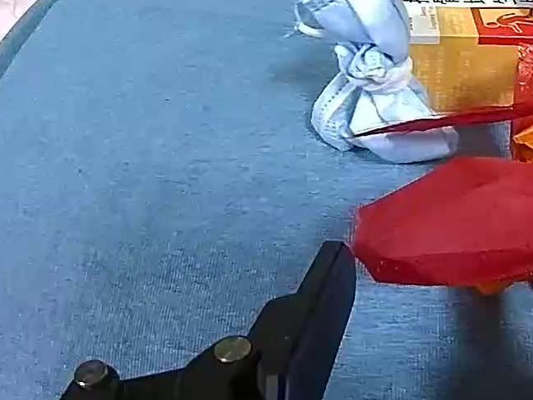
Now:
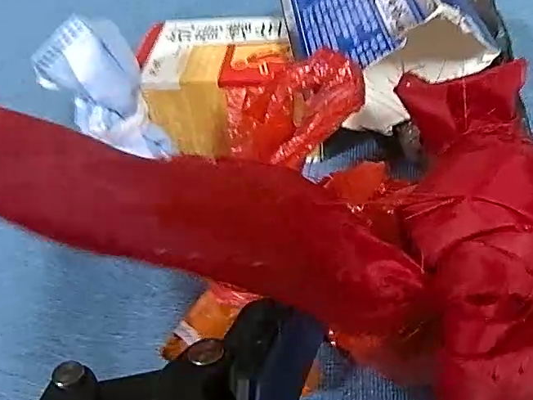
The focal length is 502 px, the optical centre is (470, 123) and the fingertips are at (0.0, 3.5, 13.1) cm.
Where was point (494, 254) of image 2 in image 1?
out of view
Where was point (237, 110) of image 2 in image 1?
[529, 64]
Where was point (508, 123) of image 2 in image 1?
out of view
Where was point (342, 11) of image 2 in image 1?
out of view
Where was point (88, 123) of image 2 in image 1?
[359, 68]
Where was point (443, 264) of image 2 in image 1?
out of view
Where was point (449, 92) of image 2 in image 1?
out of view
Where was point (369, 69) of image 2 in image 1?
out of view
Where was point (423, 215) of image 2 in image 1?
out of view
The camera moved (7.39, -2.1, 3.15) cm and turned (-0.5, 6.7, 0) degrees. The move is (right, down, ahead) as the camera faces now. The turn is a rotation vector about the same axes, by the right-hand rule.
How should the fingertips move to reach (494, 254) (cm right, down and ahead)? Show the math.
Match in image 1: out of view, so can't triangulate
Depth by eye: about 11.9 cm
Right of the camera = (x - centre x) * depth / focal length = (494 - 470) * 11.9 / 502 = 0.6 cm
Down from the camera = (y - centre y) * depth / focal length = (254 - 123) * 11.9 / 502 = 3.1 cm
Offset = (right, down, depth) - fingertips = (0.6, 3.1, 11.9) - (0.0, 3.5, 13.1) = (0.6, -0.4, -1.2) cm
Would closing now pinch that exact spot? yes
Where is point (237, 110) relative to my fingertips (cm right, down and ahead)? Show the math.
Match in image 1: (529, 64)
Lens distortion: too large to triangulate
Depth by eye: about 15.3 cm
Right of the camera: about -7.7 cm
Down from the camera: about -0.4 cm
Offset = (right, down, depth) - fingertips = (-7.7, -0.4, 15.3) - (0.0, 3.5, 13.1) = (-7.7, -3.9, 2.2) cm
Would closing now pinch that exact spot? no
